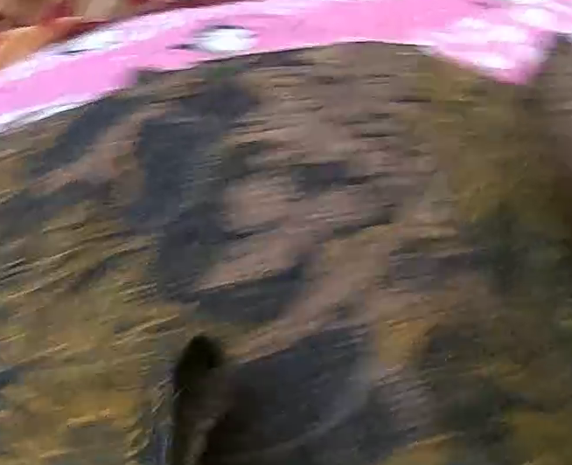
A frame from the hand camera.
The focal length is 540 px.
- Camera-to-pixel (165, 28) range? Report lengths in millimeters.
- Approximately 355mm.
- depth from camera for pixel (395, 352)
Report lengths in millimeters.
- Maybe 130mm.
- how about pixel (410, 90), is it farther than 100mm from the camera
(yes/no)
- Yes.
